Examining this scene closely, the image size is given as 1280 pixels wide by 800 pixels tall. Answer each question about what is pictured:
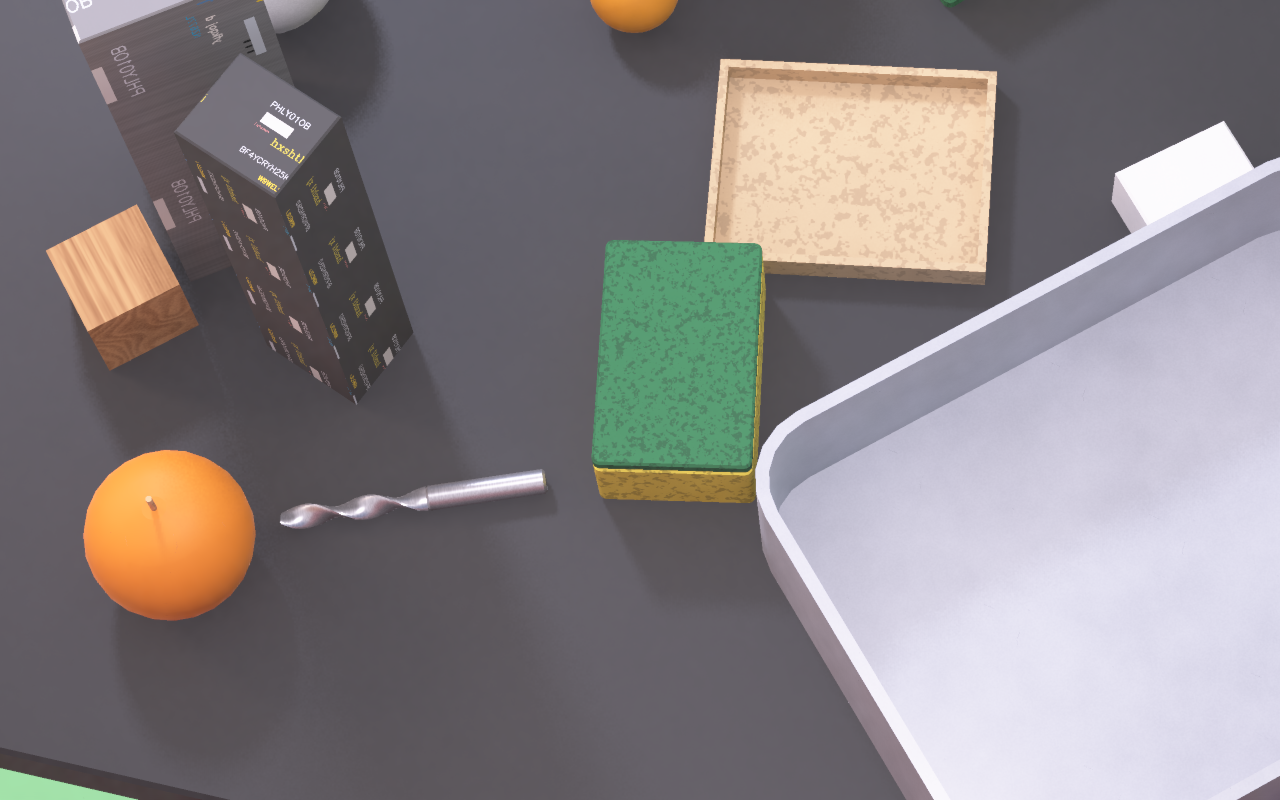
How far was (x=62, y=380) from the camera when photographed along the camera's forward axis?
1402 millimetres

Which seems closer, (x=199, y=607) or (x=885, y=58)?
(x=199, y=607)

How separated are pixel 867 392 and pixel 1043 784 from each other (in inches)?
6.46

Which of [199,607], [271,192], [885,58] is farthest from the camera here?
[885,58]

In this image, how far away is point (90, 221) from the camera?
4.686ft

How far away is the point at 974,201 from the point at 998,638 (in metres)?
0.188

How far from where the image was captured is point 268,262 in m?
1.288

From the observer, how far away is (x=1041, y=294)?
1.317 metres

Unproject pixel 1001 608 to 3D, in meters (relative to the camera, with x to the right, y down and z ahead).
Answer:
(0.141, 0.081, 1.333)

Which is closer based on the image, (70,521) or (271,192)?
(271,192)

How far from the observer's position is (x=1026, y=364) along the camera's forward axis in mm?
1371

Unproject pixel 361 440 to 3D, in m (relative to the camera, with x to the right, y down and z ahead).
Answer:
(-0.113, 0.016, 1.382)

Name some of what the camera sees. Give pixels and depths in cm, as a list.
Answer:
- cube (122, 287): 137.0 cm
- box (296, 226): 123.7 cm

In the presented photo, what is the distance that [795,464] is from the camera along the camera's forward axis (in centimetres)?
133.6

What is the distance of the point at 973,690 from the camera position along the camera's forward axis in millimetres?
1321

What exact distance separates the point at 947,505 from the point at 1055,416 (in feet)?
0.188

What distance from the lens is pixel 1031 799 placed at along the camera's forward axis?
130.3 cm

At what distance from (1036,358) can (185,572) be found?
34.9 centimetres
